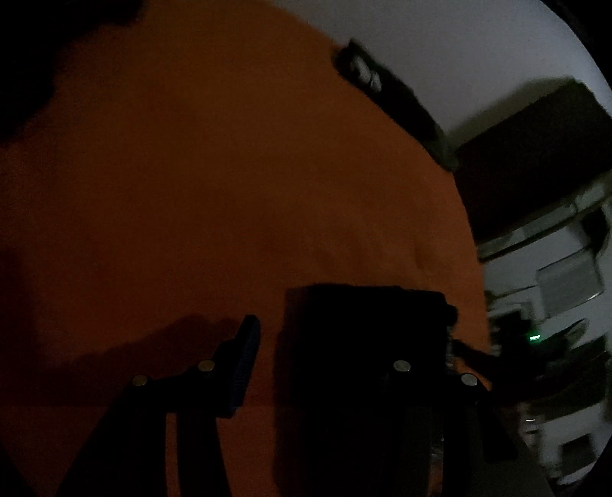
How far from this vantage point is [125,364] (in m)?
0.12

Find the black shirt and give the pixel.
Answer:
(363, 344)

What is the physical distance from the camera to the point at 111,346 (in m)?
0.12

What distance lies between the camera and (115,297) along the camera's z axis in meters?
0.14
